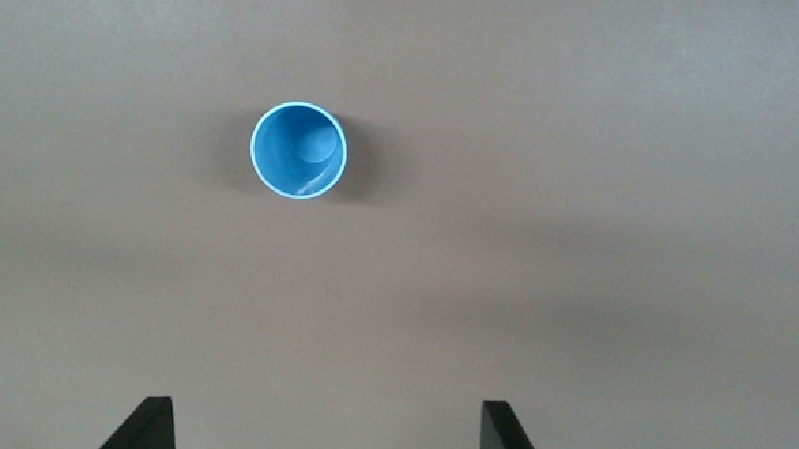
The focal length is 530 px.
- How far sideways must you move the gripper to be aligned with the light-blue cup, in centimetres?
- Left: 5.4 cm.
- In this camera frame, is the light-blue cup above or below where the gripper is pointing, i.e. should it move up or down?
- Up.
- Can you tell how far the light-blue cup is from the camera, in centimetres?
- About 52.8 cm.
